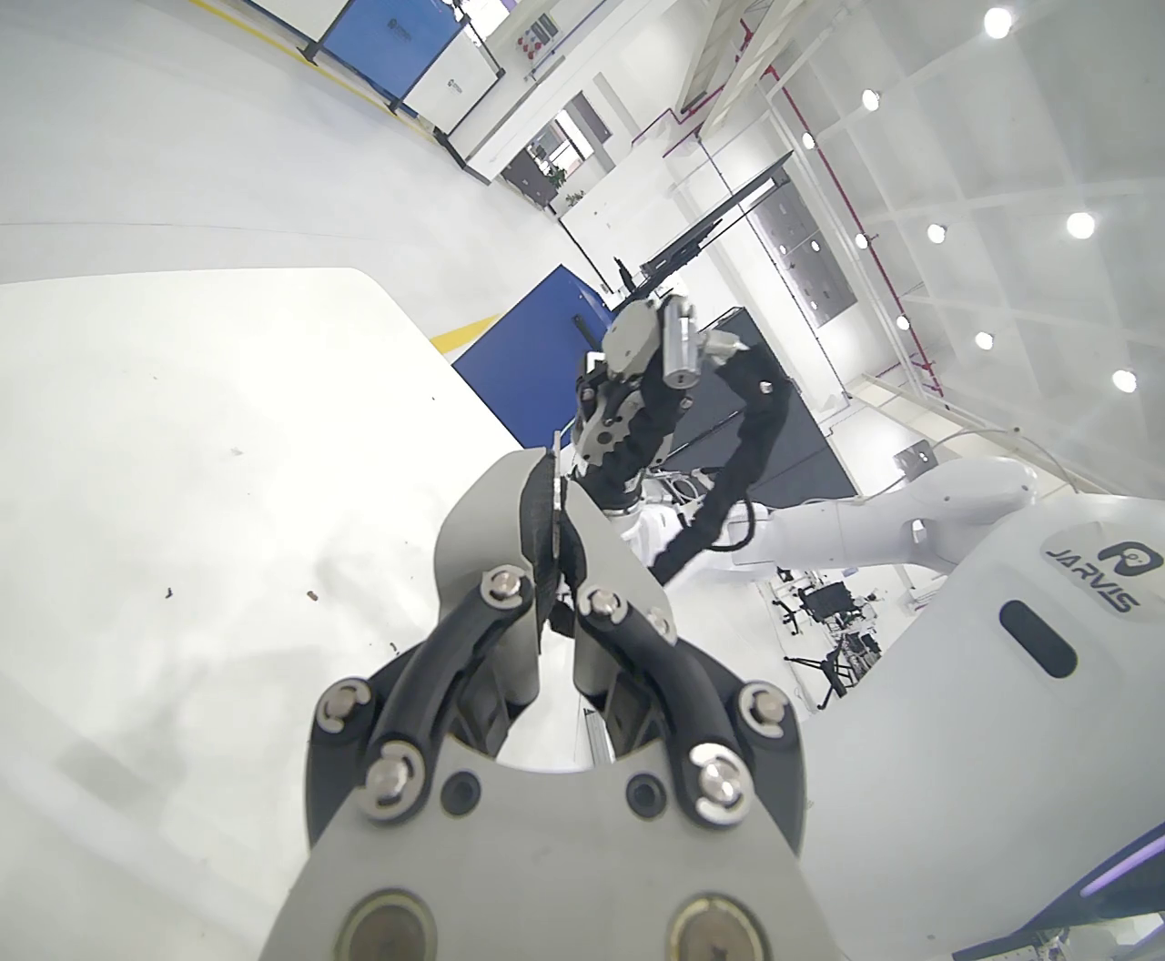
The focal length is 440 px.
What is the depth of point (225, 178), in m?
1.548
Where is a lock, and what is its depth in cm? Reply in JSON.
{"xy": [677, 349], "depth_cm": 24.2}
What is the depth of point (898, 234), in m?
4.982
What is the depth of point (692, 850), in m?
0.054
